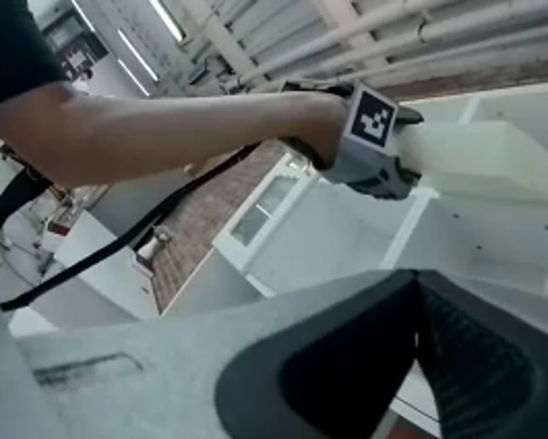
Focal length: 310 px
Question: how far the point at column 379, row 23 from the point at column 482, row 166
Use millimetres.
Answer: In the real scene, the point at column 379, row 23 and the point at column 482, row 166 are separated by 1484 mm, point to point.

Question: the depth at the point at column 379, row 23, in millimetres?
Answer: The point at column 379, row 23 has a depth from the camera of 1379 mm.

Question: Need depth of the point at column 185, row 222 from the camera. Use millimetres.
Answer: The point at column 185, row 222 lies at roughly 2834 mm from the camera.

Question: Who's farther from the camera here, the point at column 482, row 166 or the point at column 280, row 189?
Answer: Out of the point at column 482, row 166 and the point at column 280, row 189, the one further from the camera is the point at column 280, row 189.

